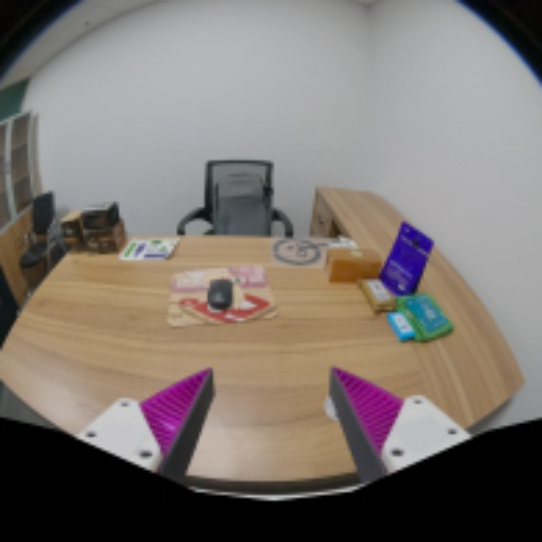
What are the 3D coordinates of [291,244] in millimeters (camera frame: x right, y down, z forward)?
(71, -91, 833)

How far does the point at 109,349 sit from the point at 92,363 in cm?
5.5

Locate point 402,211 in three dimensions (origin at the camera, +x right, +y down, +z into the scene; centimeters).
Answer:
(79.3, -36.9, 128.4)

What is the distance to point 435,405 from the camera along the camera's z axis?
0.35 metres

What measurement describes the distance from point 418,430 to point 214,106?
1.96 metres

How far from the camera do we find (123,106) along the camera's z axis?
1.30m

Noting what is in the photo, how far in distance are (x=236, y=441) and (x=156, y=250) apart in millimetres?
652

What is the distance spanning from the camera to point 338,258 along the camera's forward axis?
0.64 metres

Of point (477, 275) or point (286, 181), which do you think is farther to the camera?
point (286, 181)

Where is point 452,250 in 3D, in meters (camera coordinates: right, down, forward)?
(0.808, -0.103, 0.855)

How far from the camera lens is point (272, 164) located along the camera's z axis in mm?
1434

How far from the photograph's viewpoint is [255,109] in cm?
150.2

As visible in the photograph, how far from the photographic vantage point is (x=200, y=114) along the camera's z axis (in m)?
1.48

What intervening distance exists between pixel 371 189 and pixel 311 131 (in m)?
0.65

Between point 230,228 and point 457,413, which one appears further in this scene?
point 230,228

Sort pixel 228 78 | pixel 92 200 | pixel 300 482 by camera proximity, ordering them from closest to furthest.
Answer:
pixel 300 482, pixel 228 78, pixel 92 200

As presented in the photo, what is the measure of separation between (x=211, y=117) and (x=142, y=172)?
2.367 ft

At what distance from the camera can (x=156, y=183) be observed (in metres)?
1.76

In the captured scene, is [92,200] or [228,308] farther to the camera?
[92,200]

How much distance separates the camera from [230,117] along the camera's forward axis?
152.5 centimetres

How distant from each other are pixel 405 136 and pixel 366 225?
723 mm

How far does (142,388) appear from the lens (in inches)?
14.44

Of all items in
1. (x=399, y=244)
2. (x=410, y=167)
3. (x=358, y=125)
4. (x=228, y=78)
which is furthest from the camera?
(x=358, y=125)
